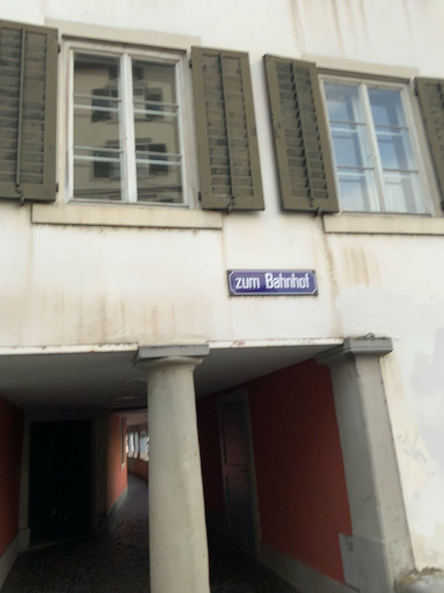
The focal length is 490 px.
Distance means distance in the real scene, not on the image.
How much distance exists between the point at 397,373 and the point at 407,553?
131 centimetres

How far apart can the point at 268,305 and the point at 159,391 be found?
1054 millimetres

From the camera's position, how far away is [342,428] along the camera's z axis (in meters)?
4.08

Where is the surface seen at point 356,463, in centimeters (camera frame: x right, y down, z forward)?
(106, 134, 394)

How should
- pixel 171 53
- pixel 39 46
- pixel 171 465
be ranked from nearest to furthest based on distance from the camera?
pixel 171 465 → pixel 39 46 → pixel 171 53

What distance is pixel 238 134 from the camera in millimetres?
4145

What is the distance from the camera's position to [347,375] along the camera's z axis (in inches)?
159

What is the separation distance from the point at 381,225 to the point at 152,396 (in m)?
2.46

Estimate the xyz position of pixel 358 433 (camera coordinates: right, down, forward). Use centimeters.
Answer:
(107, 109, 391)

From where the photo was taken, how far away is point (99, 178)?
151 inches

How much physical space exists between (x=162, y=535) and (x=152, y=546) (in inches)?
3.7

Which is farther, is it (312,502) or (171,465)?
(312,502)

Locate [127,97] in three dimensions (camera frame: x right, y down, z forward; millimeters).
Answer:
(-794, -1636, 4098)

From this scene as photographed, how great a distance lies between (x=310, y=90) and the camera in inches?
177

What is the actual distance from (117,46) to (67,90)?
642 millimetres

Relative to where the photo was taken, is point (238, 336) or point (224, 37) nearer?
point (238, 336)

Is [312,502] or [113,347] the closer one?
[113,347]

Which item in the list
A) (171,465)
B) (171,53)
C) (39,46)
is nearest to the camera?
(171,465)

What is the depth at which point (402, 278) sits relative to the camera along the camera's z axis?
425 cm

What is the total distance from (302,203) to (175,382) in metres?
1.83

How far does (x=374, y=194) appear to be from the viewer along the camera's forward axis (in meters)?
4.55

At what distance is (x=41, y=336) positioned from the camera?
3.32m

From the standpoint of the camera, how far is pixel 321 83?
4.63 metres
